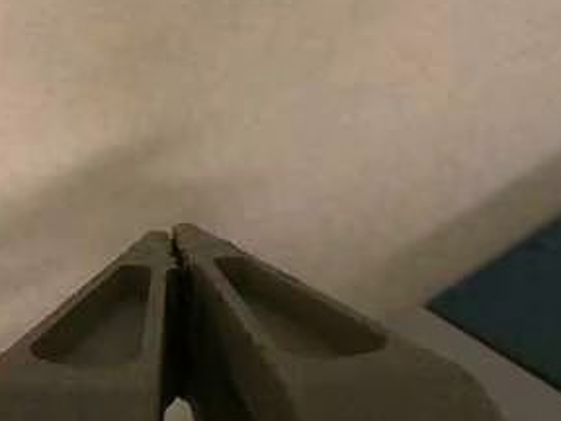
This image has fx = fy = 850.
[request] Depth to point (378, 55), please.
[reply] Approximately 201 mm.
[request] I'd like to know the distance between point (100, 367) and point (178, 175).
[reply] They're about 109 mm apart.
[request] what depth is point (90, 73) at
[reply] I'd say 189 mm.
